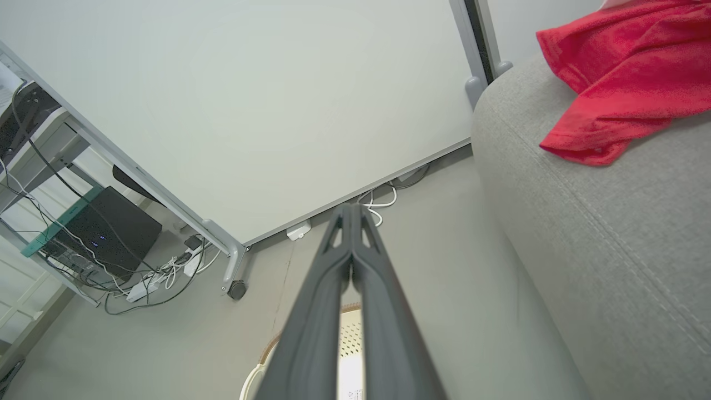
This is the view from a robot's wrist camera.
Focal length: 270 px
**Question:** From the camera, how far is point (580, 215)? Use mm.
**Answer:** Its depth is about 220 millimetres.

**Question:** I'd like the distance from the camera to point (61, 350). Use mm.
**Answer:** It's roughly 1437 millimetres from the lens.

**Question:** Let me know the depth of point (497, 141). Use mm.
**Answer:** 357 millimetres or so.

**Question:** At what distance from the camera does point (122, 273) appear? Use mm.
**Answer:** Depth: 1526 millimetres.

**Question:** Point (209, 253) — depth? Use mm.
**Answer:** 1321 millimetres, roughly.

